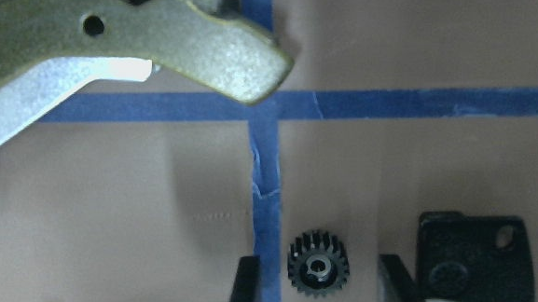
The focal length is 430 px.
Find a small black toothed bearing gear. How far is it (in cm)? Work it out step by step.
Pixel: (316, 259)
Endpoints: (313, 231), (321, 295)
Apparent size = sqrt((321 - 313)^2 + (295 - 231)^2) = 64 px
Physical size ≈ 2.3 cm
Depth = focal length * physical size / apparent size = 430 * 2.3 / 64 = 15.5 cm
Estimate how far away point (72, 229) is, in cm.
15.9
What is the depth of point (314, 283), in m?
0.155
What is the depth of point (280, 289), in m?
0.163
